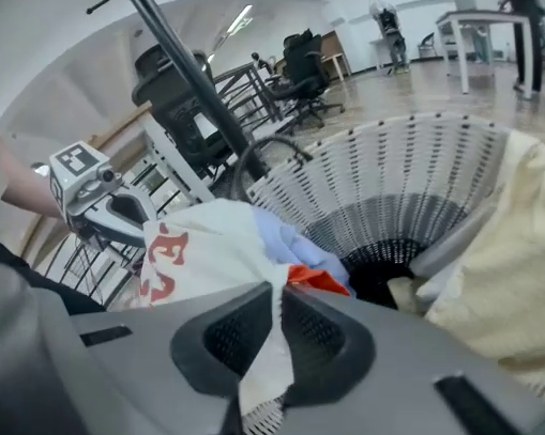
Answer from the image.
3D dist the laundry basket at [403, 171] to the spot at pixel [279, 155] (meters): 1.32
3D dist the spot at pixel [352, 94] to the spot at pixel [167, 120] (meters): 2.38
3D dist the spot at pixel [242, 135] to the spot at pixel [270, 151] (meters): 1.35
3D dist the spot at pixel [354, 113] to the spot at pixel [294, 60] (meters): 1.00
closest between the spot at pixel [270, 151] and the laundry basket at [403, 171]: laundry basket at [403, 171]
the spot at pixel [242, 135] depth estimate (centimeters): 40
